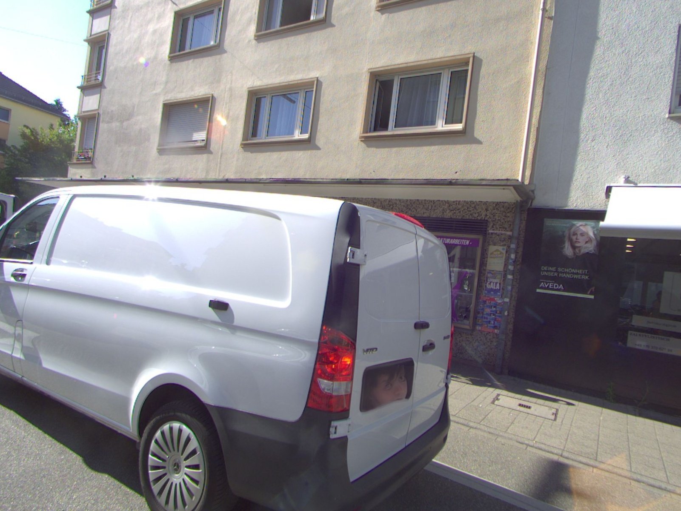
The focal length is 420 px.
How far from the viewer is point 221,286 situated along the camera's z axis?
7.60 feet

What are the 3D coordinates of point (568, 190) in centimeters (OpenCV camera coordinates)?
(376, -104, 682)

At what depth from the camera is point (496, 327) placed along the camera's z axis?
286 inches

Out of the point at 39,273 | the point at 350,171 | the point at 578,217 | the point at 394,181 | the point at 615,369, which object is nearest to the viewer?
the point at 39,273

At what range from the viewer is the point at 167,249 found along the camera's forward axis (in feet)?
8.64

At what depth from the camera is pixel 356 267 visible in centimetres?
196

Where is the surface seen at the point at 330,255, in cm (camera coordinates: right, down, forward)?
(-5, 0, 208)

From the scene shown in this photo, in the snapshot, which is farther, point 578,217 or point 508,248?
point 508,248

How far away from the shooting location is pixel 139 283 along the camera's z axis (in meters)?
2.66

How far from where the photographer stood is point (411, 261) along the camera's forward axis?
2.52m

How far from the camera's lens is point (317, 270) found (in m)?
2.06

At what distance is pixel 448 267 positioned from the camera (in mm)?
3195

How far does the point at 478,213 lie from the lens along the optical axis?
760 centimetres

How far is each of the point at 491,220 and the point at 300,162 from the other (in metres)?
4.71

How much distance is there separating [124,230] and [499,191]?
18.4ft

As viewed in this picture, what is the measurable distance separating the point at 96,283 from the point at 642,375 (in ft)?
23.0

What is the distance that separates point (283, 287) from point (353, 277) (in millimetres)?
376

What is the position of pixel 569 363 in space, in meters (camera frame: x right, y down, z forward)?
(3.66, 1.65, 6.52)

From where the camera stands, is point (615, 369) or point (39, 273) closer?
point (39, 273)

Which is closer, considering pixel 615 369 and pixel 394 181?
pixel 615 369

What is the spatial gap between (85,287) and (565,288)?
6.57 meters

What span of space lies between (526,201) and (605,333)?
237cm

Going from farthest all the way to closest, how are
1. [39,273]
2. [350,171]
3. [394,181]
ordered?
[350,171] → [394,181] → [39,273]
